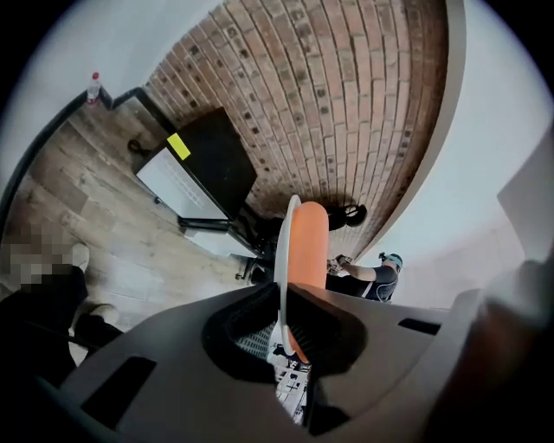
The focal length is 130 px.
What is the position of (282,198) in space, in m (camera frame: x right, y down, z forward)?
(0.034, -0.190, 1.131)

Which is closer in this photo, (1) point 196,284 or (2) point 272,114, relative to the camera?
(2) point 272,114

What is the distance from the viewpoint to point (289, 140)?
62.8cm

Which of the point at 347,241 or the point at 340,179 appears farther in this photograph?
the point at 347,241

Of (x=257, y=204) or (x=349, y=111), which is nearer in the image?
(x=349, y=111)

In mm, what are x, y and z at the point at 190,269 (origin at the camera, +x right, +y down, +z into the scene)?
(-643, 362, 817)

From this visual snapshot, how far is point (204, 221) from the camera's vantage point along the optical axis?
2.139ft

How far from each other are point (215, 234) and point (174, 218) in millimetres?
364

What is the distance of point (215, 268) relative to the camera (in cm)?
102.2

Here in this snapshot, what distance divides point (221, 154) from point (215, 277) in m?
0.992

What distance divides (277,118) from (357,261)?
2.787 m

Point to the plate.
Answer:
[284, 250]

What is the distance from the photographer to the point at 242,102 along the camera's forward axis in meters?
0.468

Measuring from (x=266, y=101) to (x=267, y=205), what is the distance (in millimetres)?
911

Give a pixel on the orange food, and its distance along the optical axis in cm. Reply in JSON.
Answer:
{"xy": [309, 247], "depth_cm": 11.8}

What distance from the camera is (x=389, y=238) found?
1137 millimetres

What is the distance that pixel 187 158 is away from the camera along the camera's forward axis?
0.350 m

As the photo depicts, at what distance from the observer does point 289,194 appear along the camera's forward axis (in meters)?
1.058

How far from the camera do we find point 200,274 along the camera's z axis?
2.903 ft
